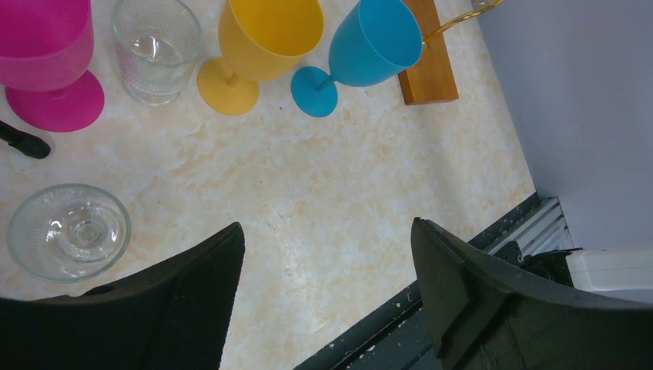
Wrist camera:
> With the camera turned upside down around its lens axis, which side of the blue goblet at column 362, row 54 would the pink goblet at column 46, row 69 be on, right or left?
right
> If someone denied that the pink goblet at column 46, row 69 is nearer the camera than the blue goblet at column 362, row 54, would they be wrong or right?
wrong
